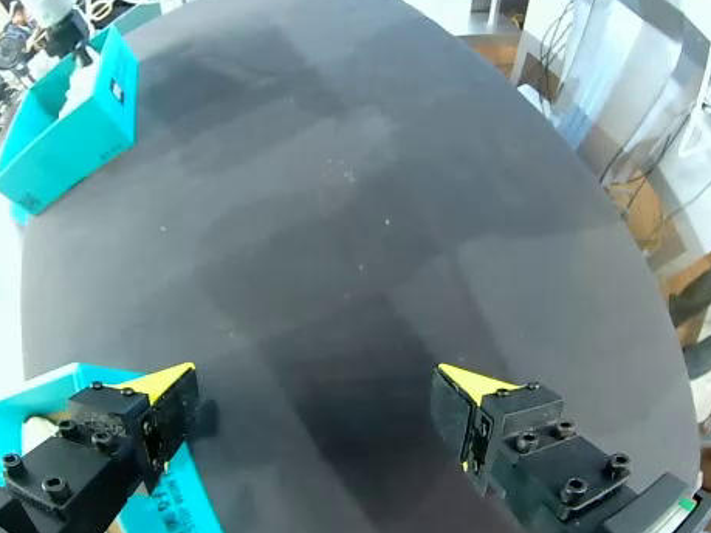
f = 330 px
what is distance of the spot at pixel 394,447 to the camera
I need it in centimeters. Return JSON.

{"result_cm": 29.6}

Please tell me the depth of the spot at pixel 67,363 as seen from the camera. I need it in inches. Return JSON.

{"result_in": 13.0}

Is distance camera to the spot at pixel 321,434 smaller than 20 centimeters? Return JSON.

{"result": false}

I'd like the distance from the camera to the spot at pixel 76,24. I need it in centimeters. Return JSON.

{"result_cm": 33.1}

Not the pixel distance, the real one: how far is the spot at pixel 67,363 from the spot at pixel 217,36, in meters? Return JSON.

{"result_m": 0.732}

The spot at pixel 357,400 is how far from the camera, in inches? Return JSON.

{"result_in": 12.4}

